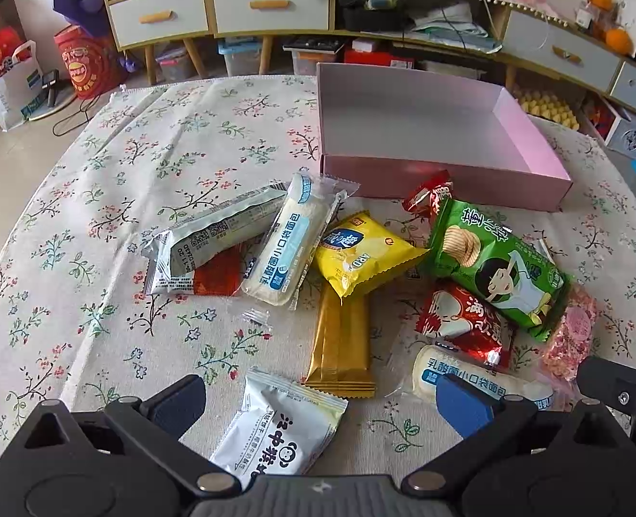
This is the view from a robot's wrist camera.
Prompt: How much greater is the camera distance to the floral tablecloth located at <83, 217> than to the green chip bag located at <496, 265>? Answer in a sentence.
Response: The front-to-back separation from the green chip bag located at <496, 265> back to the floral tablecloth located at <83, 217> is 0.083 m.

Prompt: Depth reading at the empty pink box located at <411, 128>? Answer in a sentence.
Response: The distance from the camera to the empty pink box located at <411, 128> is 0.383 m.

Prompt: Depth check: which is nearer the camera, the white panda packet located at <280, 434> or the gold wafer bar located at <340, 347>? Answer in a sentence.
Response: Of the white panda packet located at <280, 434> and the gold wafer bar located at <340, 347>, nearest the camera position is the white panda packet.

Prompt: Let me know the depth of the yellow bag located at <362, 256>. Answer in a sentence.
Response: In this image, the depth of the yellow bag located at <362, 256> is roughly 0.218 m.

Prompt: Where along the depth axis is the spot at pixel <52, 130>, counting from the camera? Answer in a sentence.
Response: From where the picture was taken, the spot at pixel <52, 130> is about 1.063 m away.

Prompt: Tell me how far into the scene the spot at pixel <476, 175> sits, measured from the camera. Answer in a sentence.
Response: The distance from the camera to the spot at pixel <476, 175> comes out to 0.286 m.

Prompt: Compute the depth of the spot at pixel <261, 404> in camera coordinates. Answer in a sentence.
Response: In camera coordinates, the spot at pixel <261, 404> has a depth of 0.190 m.

